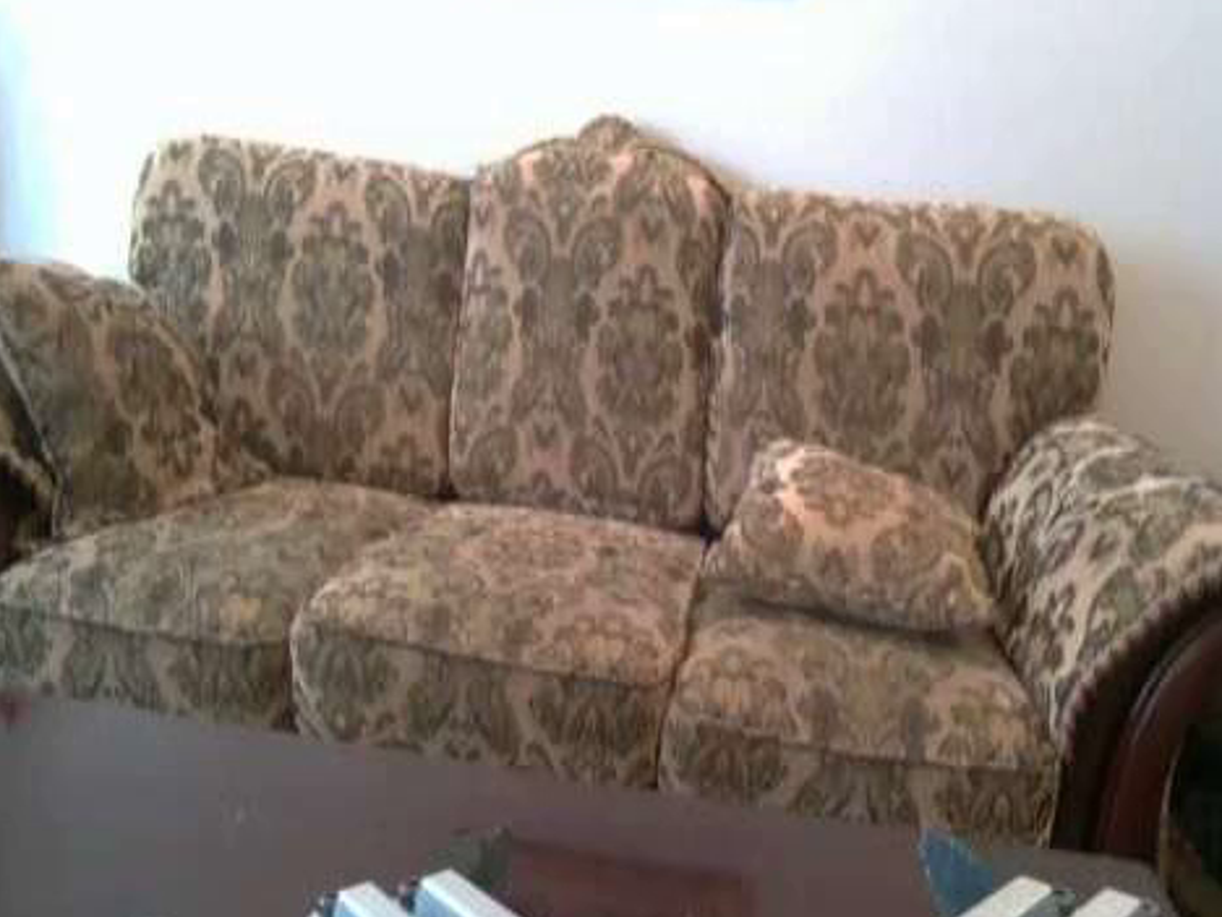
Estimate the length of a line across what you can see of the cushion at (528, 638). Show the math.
True size ≈ 54.4 cm
Endpoints: (312, 602), (675, 663)
Size in the image = √((675 − 312)² + (663 − 602)²) = 368 px
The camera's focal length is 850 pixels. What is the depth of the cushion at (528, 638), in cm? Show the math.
Distance from the camera = focal length × true size ÷ size in the image = 850 × 54.4 ÷ 368 = 125.7 cm
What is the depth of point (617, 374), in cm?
172.7
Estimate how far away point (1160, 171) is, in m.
1.820
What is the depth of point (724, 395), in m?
1.712
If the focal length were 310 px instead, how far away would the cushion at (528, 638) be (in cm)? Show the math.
Distance from the camera = focal length × true size ÷ size in the image = 310 × 54.4 ÷ 368 = 45.8 cm
